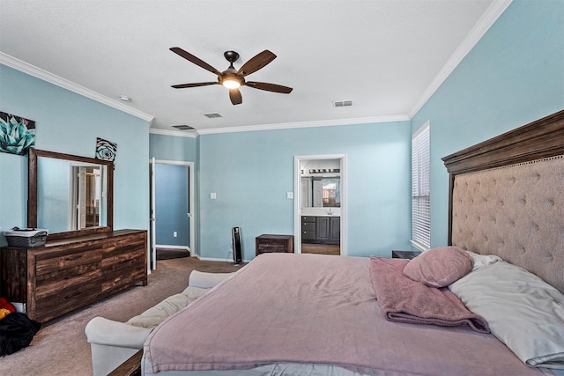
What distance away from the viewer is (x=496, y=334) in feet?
3.37

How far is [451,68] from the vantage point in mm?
2564

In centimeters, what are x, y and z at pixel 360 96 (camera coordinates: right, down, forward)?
(108, -125, 352)

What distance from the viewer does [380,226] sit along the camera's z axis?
4461 millimetres

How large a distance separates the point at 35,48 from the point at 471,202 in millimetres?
3967

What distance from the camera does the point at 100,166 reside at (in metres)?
3.58

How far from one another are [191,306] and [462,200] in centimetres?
217

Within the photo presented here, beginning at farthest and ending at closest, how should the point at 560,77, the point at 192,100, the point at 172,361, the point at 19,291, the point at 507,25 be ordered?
the point at 192,100 → the point at 19,291 → the point at 507,25 → the point at 560,77 → the point at 172,361

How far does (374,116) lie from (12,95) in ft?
15.4

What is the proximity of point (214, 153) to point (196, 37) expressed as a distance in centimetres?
317

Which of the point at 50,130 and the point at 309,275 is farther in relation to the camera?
the point at 50,130

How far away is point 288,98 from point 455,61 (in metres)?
1.93

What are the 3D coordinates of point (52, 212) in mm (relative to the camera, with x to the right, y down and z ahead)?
(-2654, 285, 2984)

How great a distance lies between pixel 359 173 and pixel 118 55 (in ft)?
12.3

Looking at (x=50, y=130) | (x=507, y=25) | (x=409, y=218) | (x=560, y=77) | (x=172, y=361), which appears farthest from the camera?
(x=409, y=218)

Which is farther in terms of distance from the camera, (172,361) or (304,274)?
(304,274)

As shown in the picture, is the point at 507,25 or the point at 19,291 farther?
the point at 19,291

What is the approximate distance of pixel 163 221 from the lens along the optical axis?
6.41 meters

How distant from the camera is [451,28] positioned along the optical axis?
2.06 meters

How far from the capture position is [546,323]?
36.0 inches

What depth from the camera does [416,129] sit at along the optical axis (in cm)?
398

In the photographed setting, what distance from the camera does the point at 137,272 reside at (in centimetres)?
362

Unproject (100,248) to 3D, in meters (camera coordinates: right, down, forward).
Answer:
(-2.16, 0.72, 3.06)
